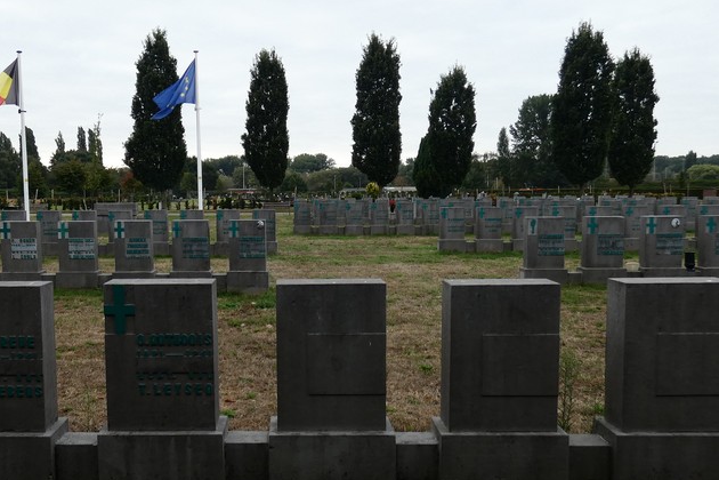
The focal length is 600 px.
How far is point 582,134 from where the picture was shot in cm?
4358

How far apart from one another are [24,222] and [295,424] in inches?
394

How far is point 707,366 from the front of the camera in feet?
13.4

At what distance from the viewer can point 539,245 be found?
42.8 feet

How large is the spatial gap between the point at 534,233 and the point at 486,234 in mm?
5977

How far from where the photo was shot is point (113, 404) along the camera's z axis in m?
3.69

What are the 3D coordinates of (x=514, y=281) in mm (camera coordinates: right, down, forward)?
(961, 264, 3997)

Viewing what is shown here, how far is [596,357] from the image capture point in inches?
298

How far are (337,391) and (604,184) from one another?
71.1m

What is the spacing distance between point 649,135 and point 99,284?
43143mm

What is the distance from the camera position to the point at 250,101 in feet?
160

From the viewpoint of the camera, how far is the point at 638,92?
4559 cm

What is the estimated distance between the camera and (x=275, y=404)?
5.68 meters

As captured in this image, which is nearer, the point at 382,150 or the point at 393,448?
the point at 393,448

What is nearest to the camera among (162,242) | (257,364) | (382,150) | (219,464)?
(219,464)

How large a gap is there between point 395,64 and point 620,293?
4838 cm

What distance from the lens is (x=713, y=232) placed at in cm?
1300

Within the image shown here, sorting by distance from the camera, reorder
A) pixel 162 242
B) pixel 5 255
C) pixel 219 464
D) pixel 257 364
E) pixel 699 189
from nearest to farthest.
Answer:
pixel 219 464 < pixel 257 364 < pixel 5 255 < pixel 162 242 < pixel 699 189

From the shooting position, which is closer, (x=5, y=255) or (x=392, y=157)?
(x=5, y=255)

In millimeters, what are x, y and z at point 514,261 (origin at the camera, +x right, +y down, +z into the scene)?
(4040, 559, 16790)

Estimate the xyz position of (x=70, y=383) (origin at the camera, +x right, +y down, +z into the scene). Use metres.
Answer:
(-3.03, 1.51, 5.97)

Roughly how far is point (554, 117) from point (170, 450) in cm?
4425

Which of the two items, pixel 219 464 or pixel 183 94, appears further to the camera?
pixel 183 94
